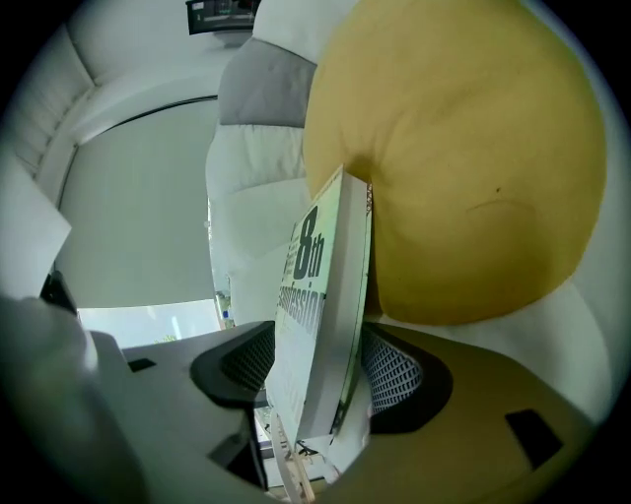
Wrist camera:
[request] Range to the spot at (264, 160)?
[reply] Maybe 29.7 centimeters.
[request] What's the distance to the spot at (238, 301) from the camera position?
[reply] It's roughly 33.0 centimeters from the lens.
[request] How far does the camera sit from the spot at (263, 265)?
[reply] It's about 31.0 centimeters away.
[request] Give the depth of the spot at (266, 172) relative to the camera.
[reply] Close to 30.7 centimeters.
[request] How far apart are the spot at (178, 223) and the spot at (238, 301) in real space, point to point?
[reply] 75.1 centimeters or so.
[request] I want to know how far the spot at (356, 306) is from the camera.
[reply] Close to 8.8 centimeters.
